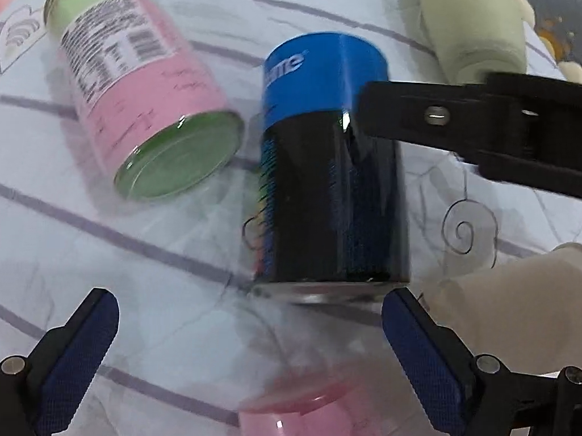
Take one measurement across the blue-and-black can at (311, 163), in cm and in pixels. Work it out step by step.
Real span ≈ 5.7 cm
Edges: (260, 163), (401, 163)
Apparent span = 401 - 260 = 141 px
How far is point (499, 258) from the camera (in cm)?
16.8
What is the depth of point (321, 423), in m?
0.101
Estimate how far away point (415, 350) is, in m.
0.084
